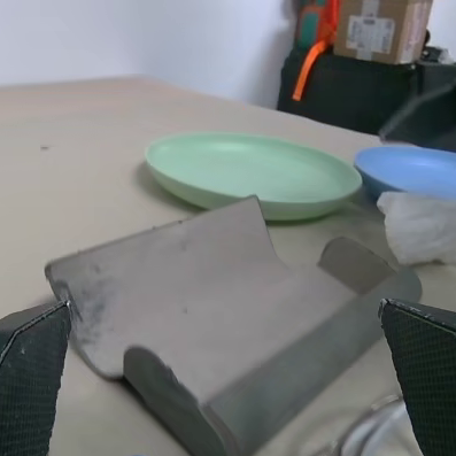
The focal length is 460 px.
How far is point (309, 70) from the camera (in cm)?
110.4
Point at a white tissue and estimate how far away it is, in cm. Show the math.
Pixel: (429, 229)
Edges: (448, 200), (448, 262)
Apparent size = 262 - 200 = 62 px
Actual size ~ 4.2 cm
Distance from the camera = focal length * actual size / apparent size = 460 * 4.2 / 62 = 31.2 cm
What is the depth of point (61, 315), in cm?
9.9
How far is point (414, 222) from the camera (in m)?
0.299
